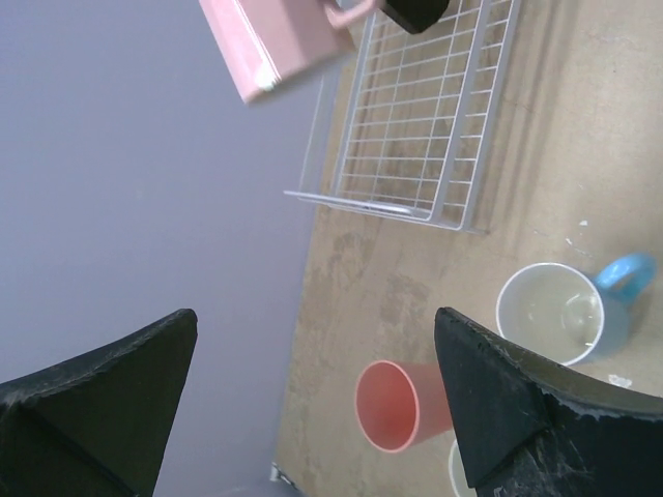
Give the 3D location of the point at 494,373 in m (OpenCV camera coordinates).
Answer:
(0.037, 0.029, 0.095)

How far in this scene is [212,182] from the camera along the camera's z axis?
65.1 cm

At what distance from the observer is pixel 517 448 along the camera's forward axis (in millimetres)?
84

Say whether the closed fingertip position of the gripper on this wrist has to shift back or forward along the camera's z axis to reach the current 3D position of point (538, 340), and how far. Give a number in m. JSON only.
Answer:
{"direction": "forward", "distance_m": 0.226}

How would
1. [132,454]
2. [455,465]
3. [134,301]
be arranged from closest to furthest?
[132,454]
[455,465]
[134,301]

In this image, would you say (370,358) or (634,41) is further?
(370,358)

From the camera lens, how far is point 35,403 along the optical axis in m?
0.070

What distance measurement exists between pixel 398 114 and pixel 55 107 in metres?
0.473

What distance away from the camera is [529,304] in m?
0.366

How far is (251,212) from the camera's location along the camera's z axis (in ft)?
2.285

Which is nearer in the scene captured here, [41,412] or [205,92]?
[41,412]

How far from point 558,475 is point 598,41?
1.592 feet

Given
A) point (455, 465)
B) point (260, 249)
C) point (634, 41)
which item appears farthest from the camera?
point (260, 249)

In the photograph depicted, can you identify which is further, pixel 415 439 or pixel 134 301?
pixel 134 301

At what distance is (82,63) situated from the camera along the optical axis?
527 millimetres

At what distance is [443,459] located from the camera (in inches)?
18.95

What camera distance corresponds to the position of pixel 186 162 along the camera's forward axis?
0.624 metres

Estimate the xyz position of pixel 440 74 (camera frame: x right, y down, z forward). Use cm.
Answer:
(14.8, -25.3, 56.8)

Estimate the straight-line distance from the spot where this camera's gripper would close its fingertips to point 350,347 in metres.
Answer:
0.505

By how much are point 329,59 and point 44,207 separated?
1.548ft

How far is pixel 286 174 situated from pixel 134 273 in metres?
0.303

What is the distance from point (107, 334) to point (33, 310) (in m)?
0.097

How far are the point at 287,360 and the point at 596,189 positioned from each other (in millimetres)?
582

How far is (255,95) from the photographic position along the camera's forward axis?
24.4 centimetres

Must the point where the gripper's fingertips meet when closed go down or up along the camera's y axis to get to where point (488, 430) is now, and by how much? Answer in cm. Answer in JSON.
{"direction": "down", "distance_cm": 1.9}

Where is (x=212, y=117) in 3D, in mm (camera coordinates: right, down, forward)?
(-197, -215, 640)

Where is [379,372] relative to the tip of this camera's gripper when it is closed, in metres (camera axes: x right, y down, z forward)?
(0.054, 0.103, 0.279)
